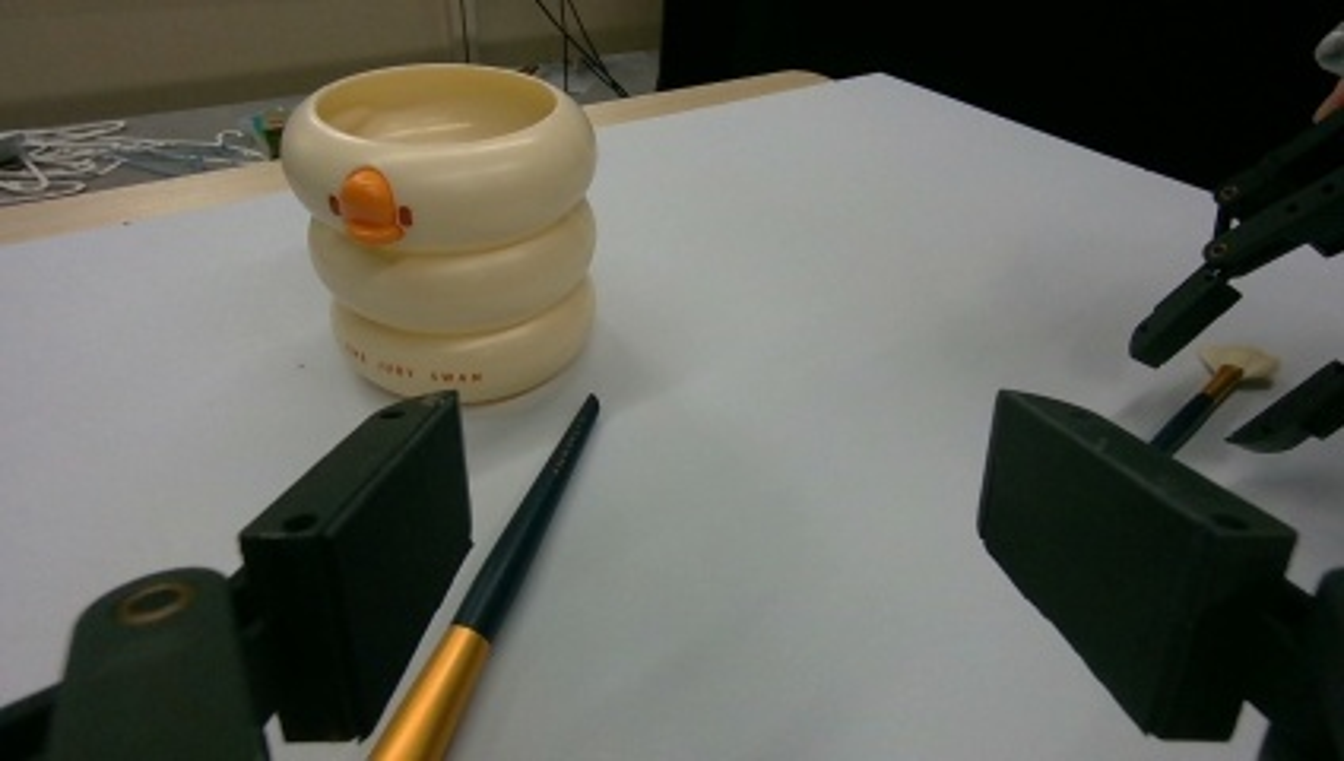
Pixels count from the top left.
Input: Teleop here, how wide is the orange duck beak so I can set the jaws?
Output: 0.7 inches
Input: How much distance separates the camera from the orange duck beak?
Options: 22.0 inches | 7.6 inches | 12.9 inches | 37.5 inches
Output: 7.6 inches
